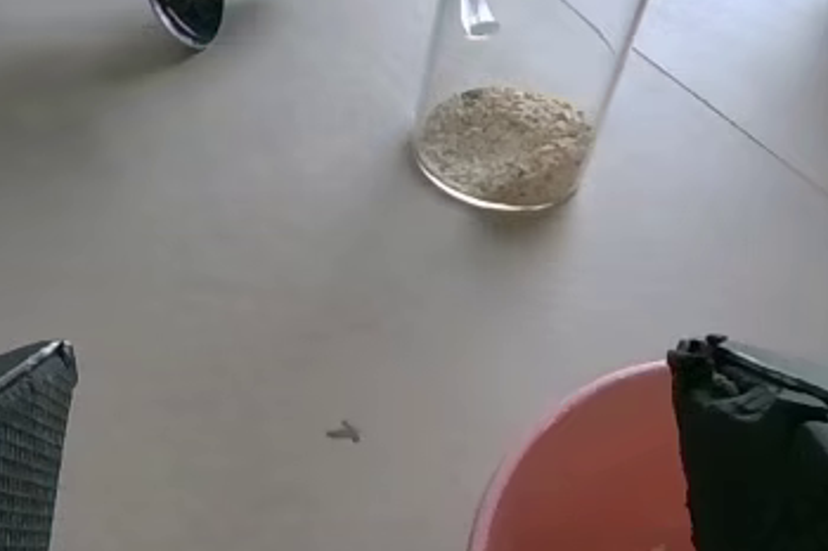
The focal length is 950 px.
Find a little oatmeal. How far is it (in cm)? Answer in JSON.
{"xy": [505, 143], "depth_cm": 29.1}
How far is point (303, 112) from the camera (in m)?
0.346
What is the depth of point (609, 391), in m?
0.188
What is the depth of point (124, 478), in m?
0.238
